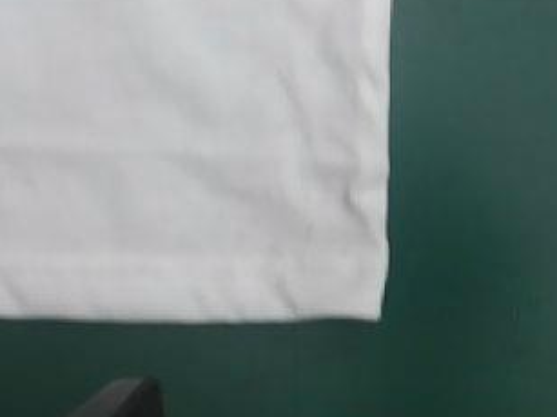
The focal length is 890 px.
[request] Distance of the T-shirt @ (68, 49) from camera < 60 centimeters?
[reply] yes
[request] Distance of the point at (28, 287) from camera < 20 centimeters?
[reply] no
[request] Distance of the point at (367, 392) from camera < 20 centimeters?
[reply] no
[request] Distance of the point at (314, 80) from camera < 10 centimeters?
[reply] no
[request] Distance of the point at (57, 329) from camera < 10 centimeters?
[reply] no
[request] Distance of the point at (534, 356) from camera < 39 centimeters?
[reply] yes
